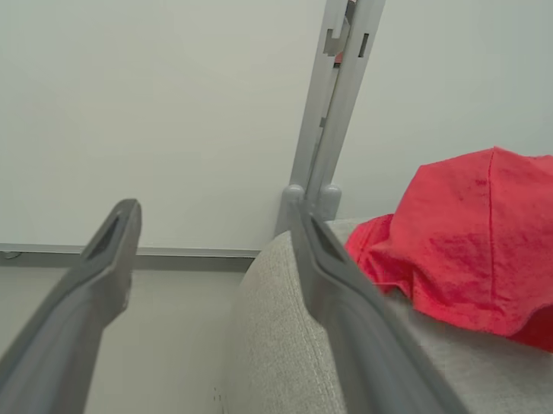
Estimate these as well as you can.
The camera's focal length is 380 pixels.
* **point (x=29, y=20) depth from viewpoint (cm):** 44.6
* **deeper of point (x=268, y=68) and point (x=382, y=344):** point (x=268, y=68)
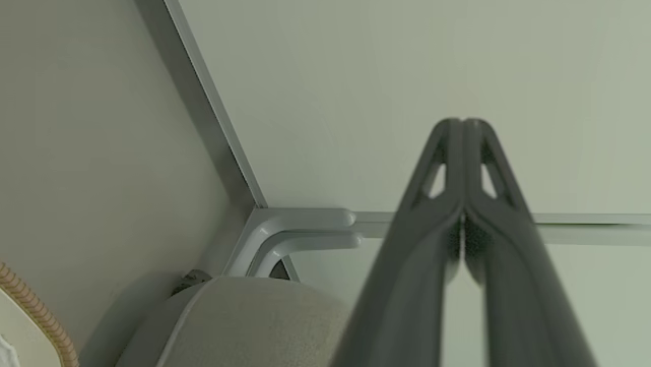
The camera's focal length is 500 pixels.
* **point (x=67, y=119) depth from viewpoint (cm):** 65.3
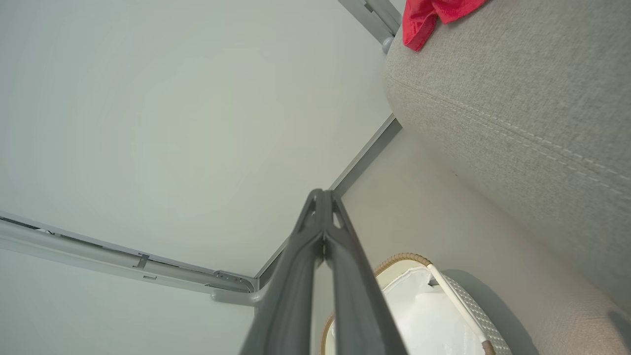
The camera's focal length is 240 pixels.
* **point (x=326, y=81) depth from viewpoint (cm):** 63.2
